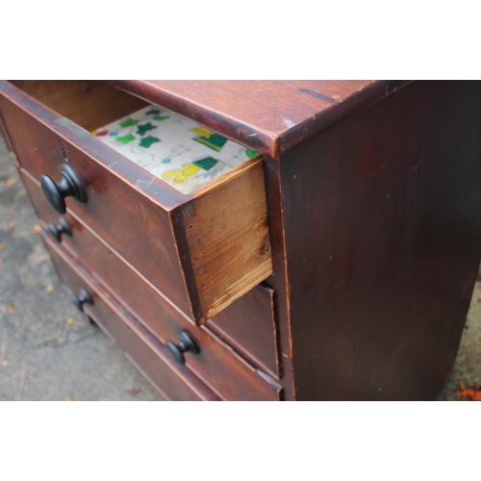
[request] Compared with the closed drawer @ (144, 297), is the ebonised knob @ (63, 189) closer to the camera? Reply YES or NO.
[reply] YES
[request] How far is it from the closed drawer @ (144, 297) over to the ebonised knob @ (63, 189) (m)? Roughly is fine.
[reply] approximately 0.37 m
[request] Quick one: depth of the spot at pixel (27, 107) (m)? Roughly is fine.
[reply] approximately 1.14 m
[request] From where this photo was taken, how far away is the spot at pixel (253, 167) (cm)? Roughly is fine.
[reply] approximately 95 cm
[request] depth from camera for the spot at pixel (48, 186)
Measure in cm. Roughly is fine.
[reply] approximately 110 cm
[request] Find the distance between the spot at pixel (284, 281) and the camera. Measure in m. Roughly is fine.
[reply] approximately 1.04 m
